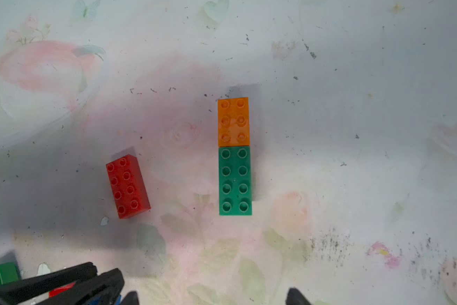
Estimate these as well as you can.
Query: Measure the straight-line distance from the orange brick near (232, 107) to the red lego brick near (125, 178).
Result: 14.4 cm.
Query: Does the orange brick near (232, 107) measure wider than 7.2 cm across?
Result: Nope.
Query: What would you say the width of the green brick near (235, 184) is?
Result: 3.1 cm.
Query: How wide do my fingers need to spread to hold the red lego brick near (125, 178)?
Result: 3.7 cm.
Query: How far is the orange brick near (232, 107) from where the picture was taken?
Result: 24.7 cm.
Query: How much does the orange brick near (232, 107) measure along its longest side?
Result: 4.8 cm.
